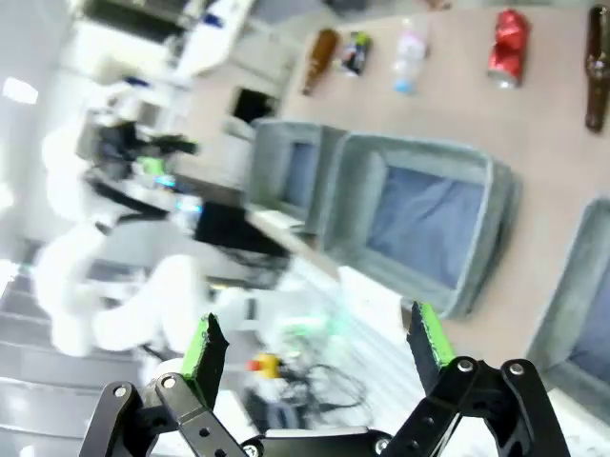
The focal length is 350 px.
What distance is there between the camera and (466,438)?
0.521 meters

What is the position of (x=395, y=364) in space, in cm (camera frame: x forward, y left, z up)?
(69.9, -19.3, -27.7)

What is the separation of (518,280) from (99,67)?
5814 millimetres

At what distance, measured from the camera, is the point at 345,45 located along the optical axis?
2.595 ft

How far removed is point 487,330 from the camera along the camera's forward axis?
42.3 cm

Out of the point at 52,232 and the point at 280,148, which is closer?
the point at 280,148

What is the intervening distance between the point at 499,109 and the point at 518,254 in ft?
0.739

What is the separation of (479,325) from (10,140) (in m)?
4.711

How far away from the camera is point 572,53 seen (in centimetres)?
34.9

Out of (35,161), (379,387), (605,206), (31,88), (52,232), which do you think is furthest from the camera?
(52,232)

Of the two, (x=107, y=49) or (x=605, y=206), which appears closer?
(x=605, y=206)

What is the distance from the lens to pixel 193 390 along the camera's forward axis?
0.328 ft

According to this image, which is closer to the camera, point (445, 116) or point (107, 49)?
point (445, 116)

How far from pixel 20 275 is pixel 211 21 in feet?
13.260

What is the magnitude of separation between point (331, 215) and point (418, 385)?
0.387m

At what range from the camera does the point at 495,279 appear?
0.428 metres

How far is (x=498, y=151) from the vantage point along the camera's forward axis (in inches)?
17.73

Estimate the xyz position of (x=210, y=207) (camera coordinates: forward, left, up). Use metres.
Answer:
(1.787, 0.503, 0.149)

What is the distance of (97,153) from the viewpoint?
0.488 m

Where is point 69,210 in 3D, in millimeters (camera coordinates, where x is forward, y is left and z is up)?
(556, 450, 47)

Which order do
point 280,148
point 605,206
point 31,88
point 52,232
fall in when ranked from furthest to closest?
1. point 52,232
2. point 31,88
3. point 280,148
4. point 605,206

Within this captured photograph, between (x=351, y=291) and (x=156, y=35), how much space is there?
18.543ft

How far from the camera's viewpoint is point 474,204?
1.541ft
